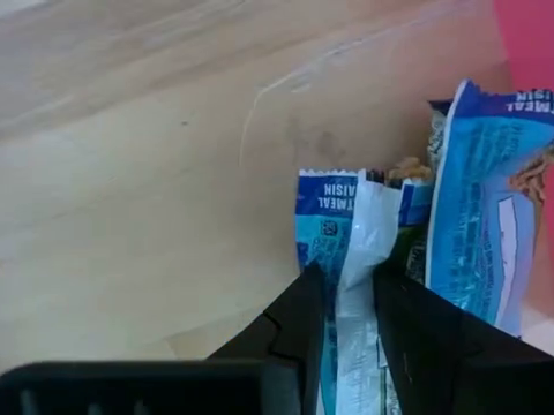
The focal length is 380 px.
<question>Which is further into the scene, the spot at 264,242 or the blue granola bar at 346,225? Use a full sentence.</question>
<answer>When the spot at 264,242 and the blue granola bar at 346,225 are compared by camera distance, the farther is the spot at 264,242.</answer>
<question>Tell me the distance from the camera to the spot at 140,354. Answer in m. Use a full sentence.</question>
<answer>The camera sees the spot at 140,354 at a depth of 0.126 m.</answer>
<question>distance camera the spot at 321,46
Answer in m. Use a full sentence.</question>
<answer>Judging by eye, the spot at 321,46 is 0.100 m from the camera.</answer>
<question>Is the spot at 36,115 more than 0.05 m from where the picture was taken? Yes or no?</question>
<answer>Yes.</answer>
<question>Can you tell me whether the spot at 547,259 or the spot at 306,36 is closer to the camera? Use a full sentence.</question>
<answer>Measured from the camera, the closer of the spot at 547,259 and the spot at 306,36 is the spot at 306,36.</answer>
